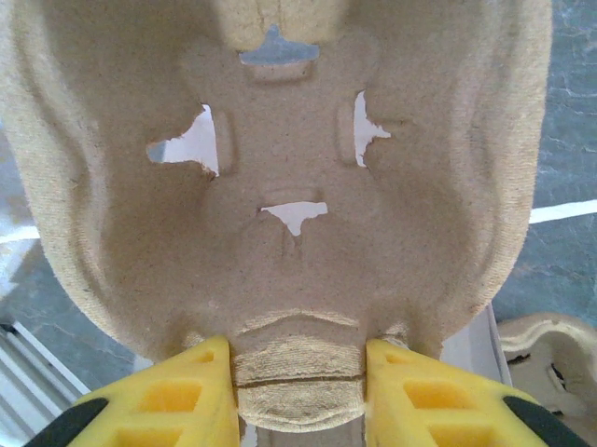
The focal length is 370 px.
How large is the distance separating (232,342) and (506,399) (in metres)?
0.057

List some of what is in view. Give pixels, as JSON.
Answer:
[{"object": "brown moulded-pulp cup tray", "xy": [298, 186]}]

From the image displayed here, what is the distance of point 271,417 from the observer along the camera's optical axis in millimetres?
85

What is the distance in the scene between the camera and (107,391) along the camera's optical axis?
6.6 centimetres

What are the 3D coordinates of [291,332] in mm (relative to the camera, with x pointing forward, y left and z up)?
(83, 2, -26)

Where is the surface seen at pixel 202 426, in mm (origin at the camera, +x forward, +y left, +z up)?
(60, 16, -34)

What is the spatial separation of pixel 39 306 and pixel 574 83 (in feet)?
2.308

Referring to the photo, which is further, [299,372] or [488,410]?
[299,372]

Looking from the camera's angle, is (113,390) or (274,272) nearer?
(113,390)

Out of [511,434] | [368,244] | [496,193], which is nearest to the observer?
[511,434]

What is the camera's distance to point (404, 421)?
6.0 centimetres

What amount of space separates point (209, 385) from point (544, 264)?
1.220 feet

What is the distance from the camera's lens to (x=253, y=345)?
8.4cm

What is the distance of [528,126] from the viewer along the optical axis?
71 millimetres

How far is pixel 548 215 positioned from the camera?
355mm

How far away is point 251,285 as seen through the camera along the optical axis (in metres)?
0.095

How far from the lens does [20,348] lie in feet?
1.597
